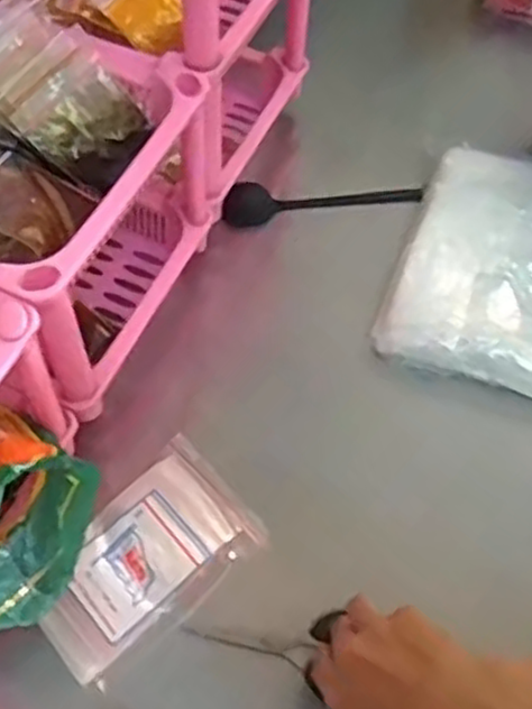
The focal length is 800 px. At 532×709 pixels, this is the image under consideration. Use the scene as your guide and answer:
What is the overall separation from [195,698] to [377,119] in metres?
0.943

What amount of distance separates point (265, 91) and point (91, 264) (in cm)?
24.7

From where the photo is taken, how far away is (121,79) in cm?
53.0

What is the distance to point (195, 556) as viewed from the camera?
54.1cm

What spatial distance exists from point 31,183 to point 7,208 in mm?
29

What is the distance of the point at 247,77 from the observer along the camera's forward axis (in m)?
0.743

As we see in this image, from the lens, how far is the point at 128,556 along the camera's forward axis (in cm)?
53.6

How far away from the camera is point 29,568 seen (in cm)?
48.5

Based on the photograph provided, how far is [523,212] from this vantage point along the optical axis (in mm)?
658

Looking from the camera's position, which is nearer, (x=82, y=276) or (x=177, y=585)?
(x=177, y=585)

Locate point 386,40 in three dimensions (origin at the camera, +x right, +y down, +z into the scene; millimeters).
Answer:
(173, -452, 1114)

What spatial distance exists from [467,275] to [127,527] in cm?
33.2

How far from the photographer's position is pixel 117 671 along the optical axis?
0.509m

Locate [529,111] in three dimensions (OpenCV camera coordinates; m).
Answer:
(0.351, -0.326, 1.047)

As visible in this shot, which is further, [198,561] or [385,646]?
[198,561]

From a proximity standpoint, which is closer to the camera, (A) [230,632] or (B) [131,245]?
(A) [230,632]

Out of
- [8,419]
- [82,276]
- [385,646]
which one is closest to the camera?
[385,646]

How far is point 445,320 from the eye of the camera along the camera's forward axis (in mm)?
618

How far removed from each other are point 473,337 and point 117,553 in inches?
12.00

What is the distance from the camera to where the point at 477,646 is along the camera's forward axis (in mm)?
637

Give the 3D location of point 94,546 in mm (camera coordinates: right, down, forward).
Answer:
(-113, 125, 535)

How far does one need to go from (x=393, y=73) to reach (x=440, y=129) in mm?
110

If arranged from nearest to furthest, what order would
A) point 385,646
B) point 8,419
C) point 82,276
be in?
point 385,646, point 8,419, point 82,276
